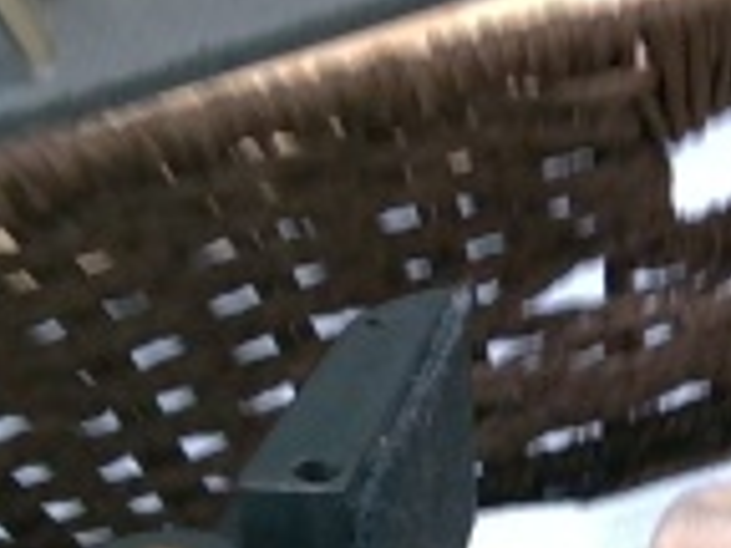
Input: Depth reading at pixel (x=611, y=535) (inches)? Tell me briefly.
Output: Roughly 8.3 inches from the viewpoint.
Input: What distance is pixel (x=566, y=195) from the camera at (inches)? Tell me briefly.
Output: 7.1 inches.
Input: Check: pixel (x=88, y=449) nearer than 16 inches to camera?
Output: yes
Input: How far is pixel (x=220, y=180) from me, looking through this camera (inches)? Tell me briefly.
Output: The depth is 6.5 inches.
